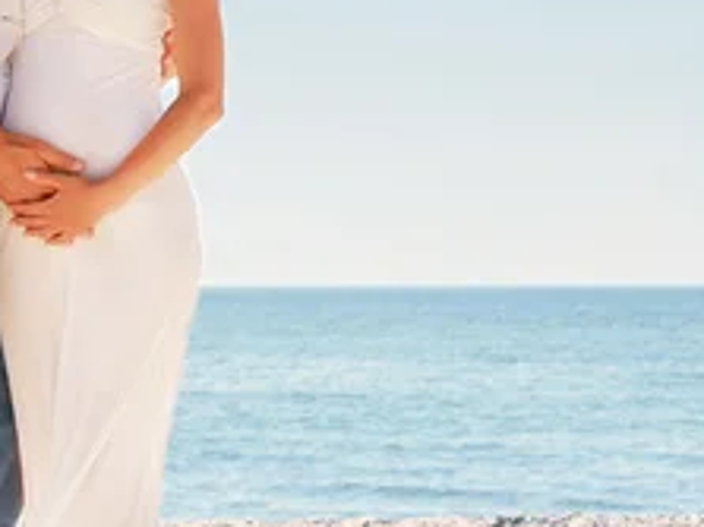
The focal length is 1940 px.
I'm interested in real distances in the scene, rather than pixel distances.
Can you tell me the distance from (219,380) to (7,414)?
127 feet

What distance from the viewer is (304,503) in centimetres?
1947

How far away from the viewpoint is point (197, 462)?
2399 cm

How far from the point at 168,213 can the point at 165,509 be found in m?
14.8

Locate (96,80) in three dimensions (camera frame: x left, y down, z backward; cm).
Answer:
(54, -39, -413)

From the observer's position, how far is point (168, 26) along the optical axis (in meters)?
4.22

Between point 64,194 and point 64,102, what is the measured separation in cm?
22

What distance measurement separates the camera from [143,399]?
14.0ft

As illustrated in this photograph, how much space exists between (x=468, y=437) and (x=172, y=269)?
78.0ft

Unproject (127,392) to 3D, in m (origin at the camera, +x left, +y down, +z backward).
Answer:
(0.48, 0.28, -4.24)

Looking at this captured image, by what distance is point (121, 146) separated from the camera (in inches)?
163

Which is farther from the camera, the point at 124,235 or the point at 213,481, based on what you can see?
the point at 213,481

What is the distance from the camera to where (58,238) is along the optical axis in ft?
13.3

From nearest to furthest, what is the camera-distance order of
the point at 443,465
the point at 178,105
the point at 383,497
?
the point at 178,105 < the point at 383,497 < the point at 443,465

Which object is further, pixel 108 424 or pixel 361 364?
pixel 361 364

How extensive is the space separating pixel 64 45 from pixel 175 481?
17745 mm

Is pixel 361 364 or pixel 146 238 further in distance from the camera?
pixel 361 364

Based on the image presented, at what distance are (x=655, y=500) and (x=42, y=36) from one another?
50.3 feet

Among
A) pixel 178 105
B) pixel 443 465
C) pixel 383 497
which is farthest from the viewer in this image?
pixel 443 465

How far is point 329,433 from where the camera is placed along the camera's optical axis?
93.5 feet

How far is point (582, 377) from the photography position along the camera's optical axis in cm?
4180

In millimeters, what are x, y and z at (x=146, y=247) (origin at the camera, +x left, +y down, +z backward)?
(443, -35, -4210)

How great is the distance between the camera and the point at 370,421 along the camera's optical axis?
3074cm
